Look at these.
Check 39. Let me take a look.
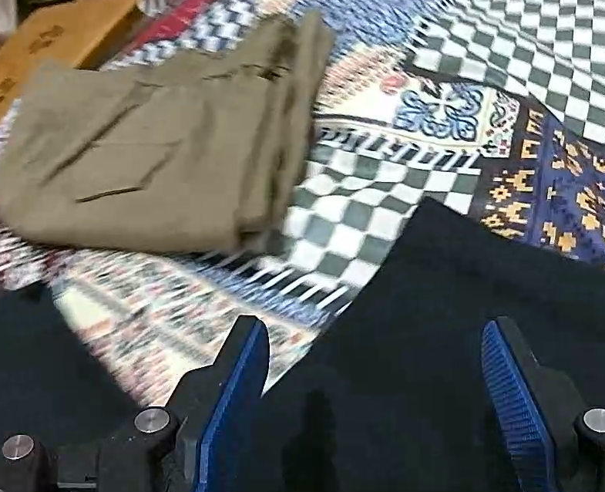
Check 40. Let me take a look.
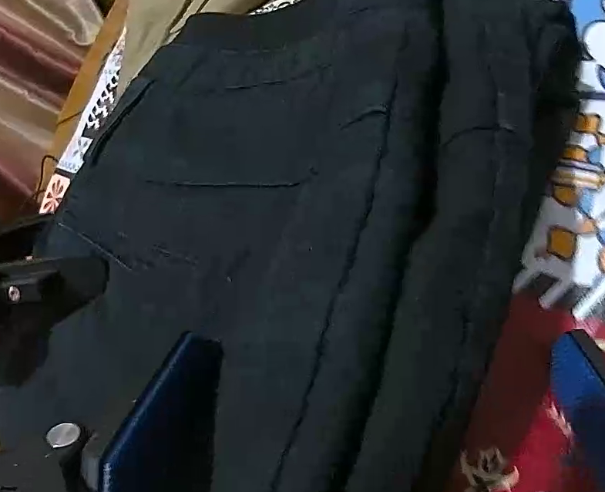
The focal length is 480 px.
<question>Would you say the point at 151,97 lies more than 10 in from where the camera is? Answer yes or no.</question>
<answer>No.</answer>
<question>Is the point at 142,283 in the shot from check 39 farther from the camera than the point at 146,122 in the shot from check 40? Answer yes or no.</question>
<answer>Yes.</answer>
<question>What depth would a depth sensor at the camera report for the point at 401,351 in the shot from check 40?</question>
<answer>3.7 in.</answer>
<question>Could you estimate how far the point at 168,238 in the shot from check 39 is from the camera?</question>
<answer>9.2 in.</answer>
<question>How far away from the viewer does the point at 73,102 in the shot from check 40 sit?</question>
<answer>32.3 in.</answer>
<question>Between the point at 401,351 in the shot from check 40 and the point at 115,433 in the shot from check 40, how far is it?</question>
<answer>2.3 in.</answer>
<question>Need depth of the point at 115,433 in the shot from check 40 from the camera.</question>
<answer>3.0 in.</answer>
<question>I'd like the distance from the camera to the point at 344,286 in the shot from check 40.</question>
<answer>3.9 in.</answer>
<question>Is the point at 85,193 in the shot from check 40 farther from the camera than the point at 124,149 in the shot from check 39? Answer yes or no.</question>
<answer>No.</answer>
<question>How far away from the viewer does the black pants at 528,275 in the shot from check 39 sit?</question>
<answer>7.5 in.</answer>
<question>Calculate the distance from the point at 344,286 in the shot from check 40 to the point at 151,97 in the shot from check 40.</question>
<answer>5.9 in.</answer>
